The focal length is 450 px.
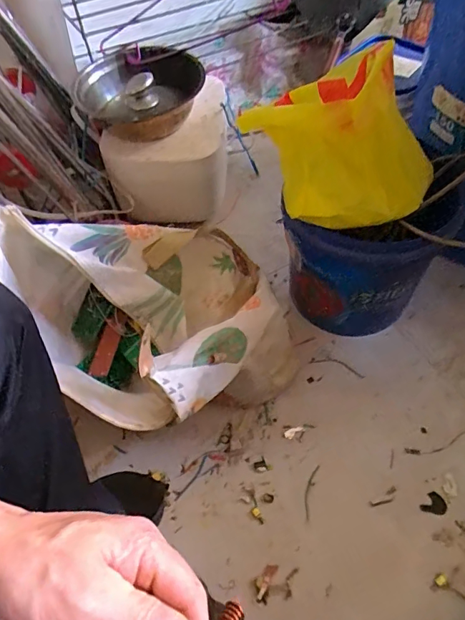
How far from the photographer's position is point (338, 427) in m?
0.718

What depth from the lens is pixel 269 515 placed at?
65.4cm

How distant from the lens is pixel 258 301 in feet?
2.057

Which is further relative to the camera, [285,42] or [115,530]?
[285,42]

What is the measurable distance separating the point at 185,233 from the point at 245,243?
0.313 m

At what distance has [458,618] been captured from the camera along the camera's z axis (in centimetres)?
56.4

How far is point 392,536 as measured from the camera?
0.634 meters

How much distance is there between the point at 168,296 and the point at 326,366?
314 millimetres

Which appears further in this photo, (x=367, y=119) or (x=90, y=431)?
(x=90, y=431)

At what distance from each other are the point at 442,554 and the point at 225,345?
0.416 metres

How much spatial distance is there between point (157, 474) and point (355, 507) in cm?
29.9

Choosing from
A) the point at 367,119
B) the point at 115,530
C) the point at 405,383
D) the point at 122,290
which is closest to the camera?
the point at 115,530

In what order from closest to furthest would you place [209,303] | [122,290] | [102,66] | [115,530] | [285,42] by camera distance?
1. [115,530]
2. [122,290]
3. [209,303]
4. [102,66]
5. [285,42]

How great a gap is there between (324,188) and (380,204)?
0.236ft

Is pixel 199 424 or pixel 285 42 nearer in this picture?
pixel 199 424

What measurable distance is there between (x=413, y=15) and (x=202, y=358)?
1.001 metres

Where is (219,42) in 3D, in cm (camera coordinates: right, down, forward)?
(-3.4, -71.9, 120.8)

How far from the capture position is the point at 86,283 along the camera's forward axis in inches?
27.57

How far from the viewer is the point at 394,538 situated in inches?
24.91

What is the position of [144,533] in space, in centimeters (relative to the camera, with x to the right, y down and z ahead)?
(-4.9, 12.5, 25.0)

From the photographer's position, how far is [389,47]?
0.510 metres

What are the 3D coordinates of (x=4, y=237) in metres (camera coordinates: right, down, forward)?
(-0.284, -0.090, 0.559)

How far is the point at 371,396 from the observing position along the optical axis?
74.1cm
